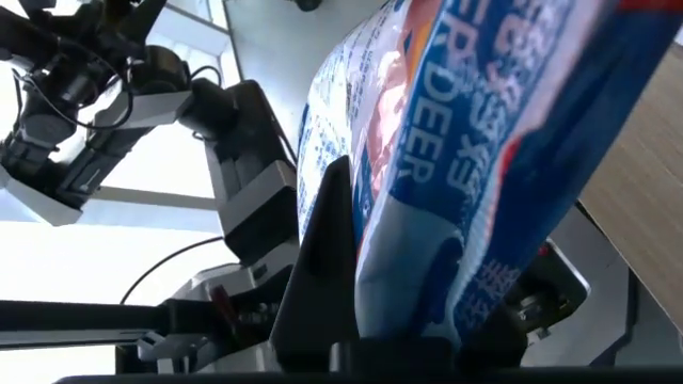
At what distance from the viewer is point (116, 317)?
1.026 ft

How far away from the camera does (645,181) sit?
0.947 ft

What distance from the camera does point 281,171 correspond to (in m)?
0.484

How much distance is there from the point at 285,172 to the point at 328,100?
1.187ft

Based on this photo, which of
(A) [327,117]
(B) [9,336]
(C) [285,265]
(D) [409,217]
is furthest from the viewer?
(C) [285,265]

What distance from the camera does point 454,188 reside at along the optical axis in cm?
5.6

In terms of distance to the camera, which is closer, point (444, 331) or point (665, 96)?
point (444, 331)

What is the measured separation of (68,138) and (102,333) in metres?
0.349

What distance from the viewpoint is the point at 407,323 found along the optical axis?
6.9cm

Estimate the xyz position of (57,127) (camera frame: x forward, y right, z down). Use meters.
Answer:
(0.491, -0.407, -0.090)

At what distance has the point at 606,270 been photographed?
2.258 feet

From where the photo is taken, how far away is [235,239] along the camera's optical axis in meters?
0.496

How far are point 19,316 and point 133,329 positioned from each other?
3.40 inches

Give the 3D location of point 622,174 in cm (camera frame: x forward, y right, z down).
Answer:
(30.0, 24.3, -1.4)

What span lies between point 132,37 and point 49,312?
346mm

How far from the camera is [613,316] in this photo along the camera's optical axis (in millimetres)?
694

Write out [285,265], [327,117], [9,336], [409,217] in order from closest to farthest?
1. [409,217]
2. [327,117]
3. [9,336]
4. [285,265]

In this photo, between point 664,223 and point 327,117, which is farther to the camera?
point 664,223

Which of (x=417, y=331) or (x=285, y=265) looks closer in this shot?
(x=417, y=331)

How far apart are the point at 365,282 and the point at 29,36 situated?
0.569 m

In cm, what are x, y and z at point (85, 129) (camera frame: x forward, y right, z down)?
(51.5, -38.3, -9.1)

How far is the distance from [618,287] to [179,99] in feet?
2.847

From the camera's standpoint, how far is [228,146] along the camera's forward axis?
55.1 centimetres
